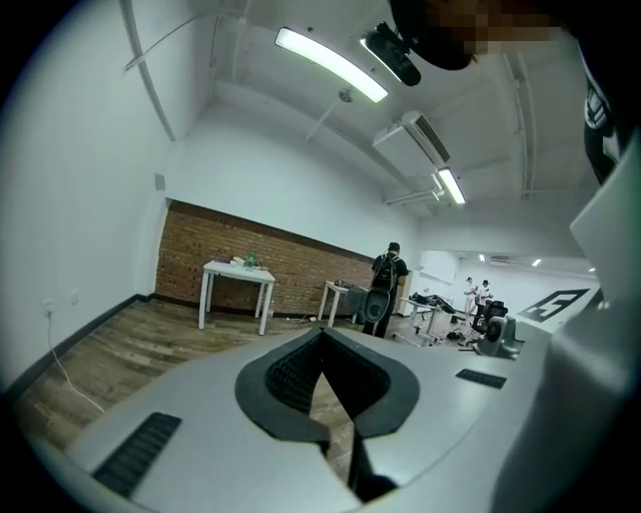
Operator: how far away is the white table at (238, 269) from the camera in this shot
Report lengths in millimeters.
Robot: 1714 mm.
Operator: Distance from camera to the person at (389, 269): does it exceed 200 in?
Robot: No.
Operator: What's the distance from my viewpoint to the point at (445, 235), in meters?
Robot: 3.366 m.
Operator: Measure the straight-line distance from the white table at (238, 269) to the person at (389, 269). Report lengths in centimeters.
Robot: 188.6 cm.
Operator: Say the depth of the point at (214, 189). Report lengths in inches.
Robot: 65.9 in.
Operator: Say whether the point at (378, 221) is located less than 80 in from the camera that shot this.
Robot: No.
